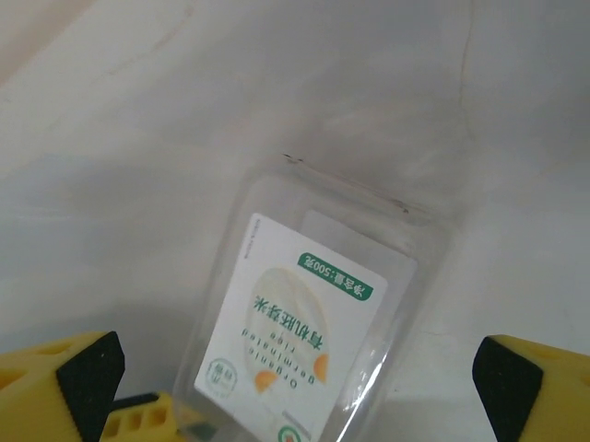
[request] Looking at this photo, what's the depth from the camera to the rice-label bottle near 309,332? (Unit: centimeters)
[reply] About 13.5 cm from the camera.
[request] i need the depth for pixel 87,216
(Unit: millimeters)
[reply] I'd say 281 mm.
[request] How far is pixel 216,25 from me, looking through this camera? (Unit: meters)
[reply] 0.217 m from the camera.
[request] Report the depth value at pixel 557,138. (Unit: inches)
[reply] 5.5 in or so.
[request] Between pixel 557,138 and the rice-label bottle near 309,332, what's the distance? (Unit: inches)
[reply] It's about 4.8 in.
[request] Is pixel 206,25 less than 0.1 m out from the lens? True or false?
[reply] False.
